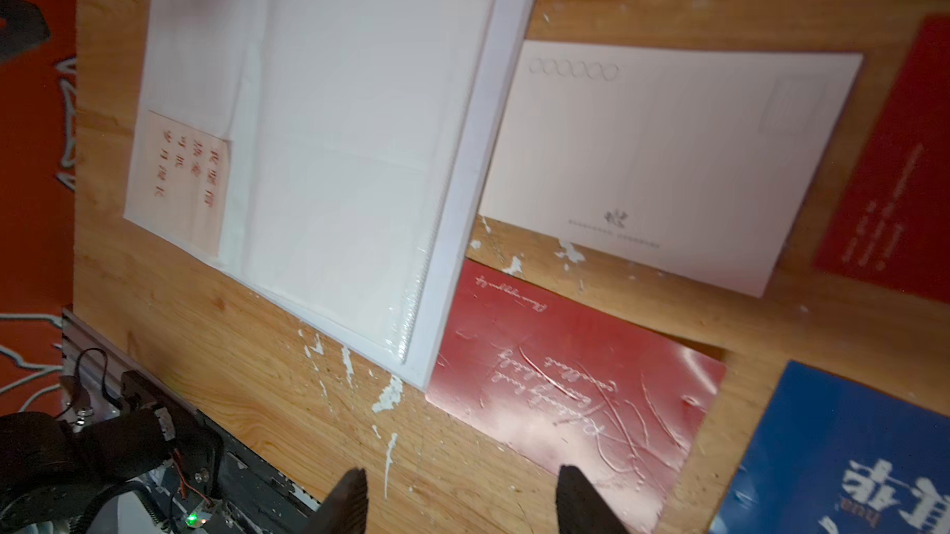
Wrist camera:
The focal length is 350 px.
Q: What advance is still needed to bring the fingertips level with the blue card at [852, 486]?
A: 3.6 centimetres
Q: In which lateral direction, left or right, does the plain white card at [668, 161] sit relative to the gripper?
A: right
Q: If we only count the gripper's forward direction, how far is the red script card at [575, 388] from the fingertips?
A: 9.0 centimetres
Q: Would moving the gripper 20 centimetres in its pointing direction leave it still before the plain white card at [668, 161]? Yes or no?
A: no
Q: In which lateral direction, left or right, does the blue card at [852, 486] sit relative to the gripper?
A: right
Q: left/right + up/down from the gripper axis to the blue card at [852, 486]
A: right: 16.2 centimetres, then down: 4.7 centimetres
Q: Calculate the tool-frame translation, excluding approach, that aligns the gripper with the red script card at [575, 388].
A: right: 6.1 centimetres, then down: 4.6 centimetres
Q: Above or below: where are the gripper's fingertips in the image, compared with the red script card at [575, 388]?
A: below
